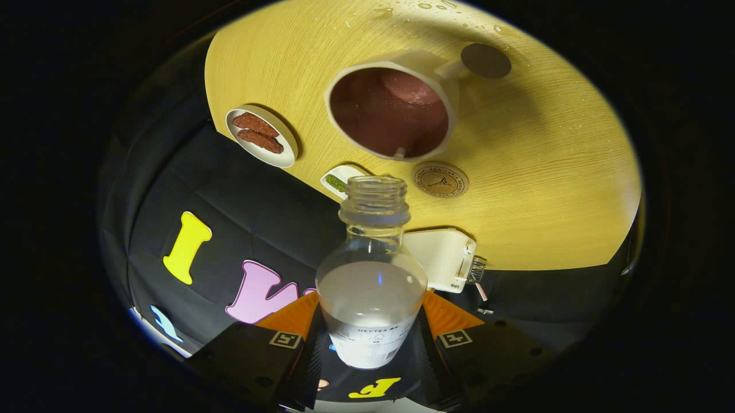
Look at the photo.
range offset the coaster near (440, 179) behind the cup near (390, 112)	13 centimeters
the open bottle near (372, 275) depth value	9 centimeters
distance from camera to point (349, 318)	8 centimeters
